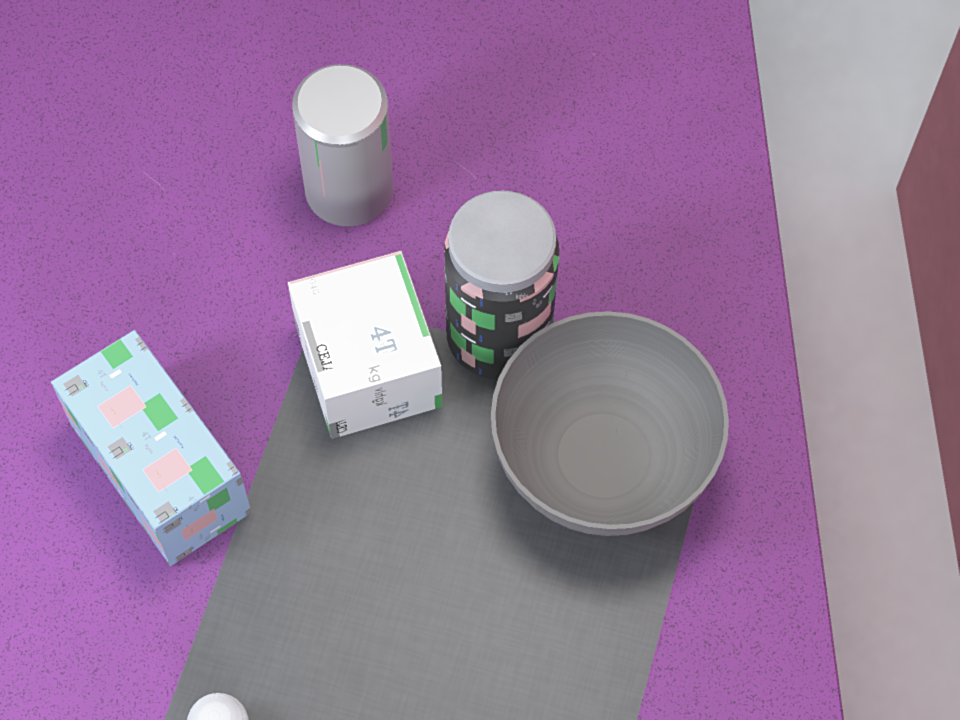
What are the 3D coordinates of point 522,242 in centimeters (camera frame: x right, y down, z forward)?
(2.8, -7.7, 123.7)

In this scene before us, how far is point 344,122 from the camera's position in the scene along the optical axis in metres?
1.306

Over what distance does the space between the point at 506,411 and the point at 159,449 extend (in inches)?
9.29

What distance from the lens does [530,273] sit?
1.227m

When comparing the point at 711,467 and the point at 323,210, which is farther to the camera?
the point at 323,210

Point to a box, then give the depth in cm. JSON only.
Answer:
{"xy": [366, 344], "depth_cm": 129.1}

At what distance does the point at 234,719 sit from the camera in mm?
1212

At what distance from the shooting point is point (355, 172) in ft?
4.393

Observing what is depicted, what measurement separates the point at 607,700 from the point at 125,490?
1.140ft

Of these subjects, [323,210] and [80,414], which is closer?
[80,414]

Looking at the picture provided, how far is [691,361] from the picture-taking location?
1.299 metres

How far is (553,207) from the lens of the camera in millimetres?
1418

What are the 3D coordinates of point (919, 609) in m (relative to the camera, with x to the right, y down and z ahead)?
(0.446, 0.253, 1.925)

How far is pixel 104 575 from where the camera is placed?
1.291 m

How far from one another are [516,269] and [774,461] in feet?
0.808

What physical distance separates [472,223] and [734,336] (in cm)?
24.0

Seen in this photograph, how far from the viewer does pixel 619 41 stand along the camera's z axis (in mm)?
1484
